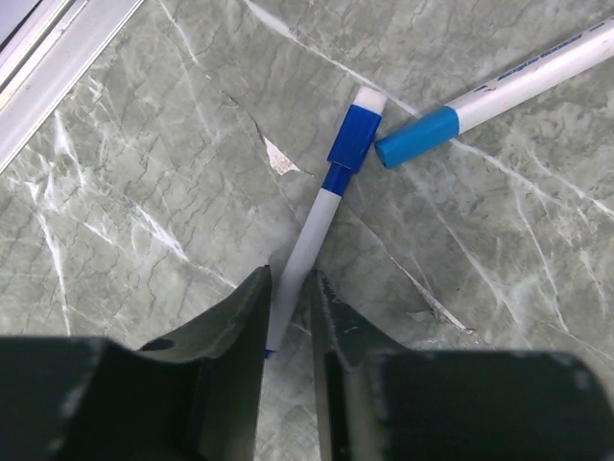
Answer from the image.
<question>Depth estimate for point (417,23), please.
(a) 14.7cm
(b) 7.4cm</question>
<answer>a</answer>
<question>How far away from the viewer does point (476,269) sit?
(a) 7.8cm
(b) 14.7cm</question>
<answer>b</answer>
<question>For the log: distance between point (271,446) and point (417,23)?
(a) 18.3cm
(b) 9.2cm
(c) 4.6cm
(d) 36.5cm</question>
<answer>a</answer>
